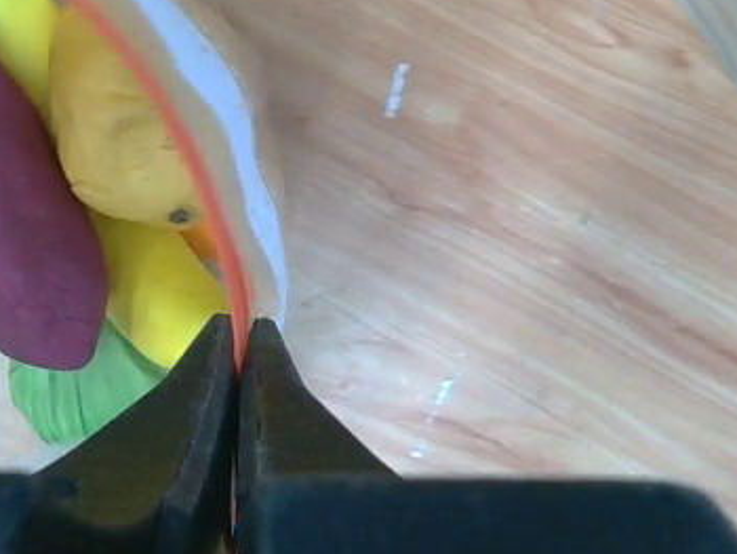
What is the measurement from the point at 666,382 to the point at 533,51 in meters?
0.169

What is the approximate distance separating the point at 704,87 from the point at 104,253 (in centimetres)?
29.7

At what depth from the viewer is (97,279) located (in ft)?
0.760

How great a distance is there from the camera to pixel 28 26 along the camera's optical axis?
0.764ft

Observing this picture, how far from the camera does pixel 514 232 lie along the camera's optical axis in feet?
1.290

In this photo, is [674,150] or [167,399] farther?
[674,150]

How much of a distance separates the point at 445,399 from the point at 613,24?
0.193 metres

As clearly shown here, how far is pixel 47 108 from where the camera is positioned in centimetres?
23.2

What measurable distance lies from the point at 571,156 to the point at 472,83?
2.29 inches

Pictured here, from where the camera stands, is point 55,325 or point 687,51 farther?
point 687,51

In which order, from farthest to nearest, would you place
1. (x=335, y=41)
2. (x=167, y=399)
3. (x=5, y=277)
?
1. (x=335, y=41)
2. (x=5, y=277)
3. (x=167, y=399)

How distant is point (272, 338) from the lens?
13.2 cm

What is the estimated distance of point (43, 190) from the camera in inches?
8.75

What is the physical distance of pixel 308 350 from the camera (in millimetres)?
385

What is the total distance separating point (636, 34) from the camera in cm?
39.3

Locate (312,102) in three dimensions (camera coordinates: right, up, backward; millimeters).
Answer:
(-26, 81, -377)

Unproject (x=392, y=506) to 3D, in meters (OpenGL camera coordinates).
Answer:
(0.001, -0.009, -0.034)

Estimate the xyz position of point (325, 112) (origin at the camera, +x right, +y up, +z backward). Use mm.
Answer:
(-20, 76, -378)

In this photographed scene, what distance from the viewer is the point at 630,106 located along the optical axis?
0.396m

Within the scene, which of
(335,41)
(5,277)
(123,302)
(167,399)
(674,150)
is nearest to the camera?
(167,399)

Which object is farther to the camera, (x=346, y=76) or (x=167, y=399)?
(x=346, y=76)

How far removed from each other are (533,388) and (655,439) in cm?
6.4

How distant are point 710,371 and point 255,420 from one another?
0.361 m
